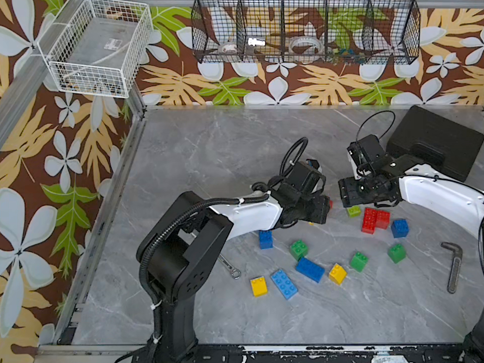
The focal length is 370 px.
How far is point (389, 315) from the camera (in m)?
0.827
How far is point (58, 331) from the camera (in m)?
0.848
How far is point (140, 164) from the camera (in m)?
1.096
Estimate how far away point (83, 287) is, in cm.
89.1
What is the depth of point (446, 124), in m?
1.127
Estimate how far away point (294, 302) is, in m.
0.847
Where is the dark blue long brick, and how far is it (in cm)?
(315, 271), 87.6 cm
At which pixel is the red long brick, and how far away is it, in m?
(373, 220), 0.949 m
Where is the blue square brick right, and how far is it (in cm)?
(400, 227), 92.9 cm
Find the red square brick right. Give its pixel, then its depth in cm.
(382, 218), 93.9 cm
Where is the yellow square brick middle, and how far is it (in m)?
(338, 275), 0.867 m
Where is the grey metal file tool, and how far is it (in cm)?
(451, 286), 86.3 cm
